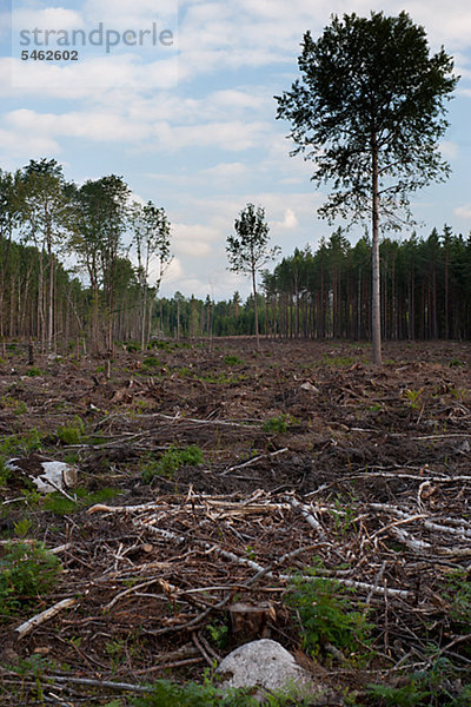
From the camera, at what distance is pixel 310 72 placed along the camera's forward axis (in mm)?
18484

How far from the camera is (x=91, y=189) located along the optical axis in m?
31.6

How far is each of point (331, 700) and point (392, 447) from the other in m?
4.33

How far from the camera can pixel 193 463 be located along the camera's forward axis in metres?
6.02

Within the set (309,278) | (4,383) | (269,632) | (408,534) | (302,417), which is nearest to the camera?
(269,632)

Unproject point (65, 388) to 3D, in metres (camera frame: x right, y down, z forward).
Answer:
(-4.20, 0.86, 12.62)

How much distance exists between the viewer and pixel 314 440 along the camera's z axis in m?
7.04

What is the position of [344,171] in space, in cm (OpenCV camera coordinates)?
(410, -685, 1927)

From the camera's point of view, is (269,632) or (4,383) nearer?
(269,632)

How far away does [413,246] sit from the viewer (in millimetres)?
53250

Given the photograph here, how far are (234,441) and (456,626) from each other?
4.78 metres

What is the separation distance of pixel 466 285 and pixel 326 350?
826 inches

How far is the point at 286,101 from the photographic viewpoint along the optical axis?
1898 centimetres

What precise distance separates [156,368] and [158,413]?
866 cm

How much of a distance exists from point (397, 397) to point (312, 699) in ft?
26.5

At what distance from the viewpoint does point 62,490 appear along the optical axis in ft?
16.9

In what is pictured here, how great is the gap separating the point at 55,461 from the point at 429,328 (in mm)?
50432

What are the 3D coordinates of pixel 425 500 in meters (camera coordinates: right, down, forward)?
(1.72, 1.33, 4.63)

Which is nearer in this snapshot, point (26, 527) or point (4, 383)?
point (26, 527)

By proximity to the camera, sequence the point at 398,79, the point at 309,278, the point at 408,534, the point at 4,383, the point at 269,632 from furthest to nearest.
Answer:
the point at 309,278
the point at 398,79
the point at 4,383
the point at 408,534
the point at 269,632

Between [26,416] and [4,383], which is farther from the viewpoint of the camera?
[4,383]

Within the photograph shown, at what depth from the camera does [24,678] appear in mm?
2488

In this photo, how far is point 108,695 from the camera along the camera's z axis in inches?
94.9
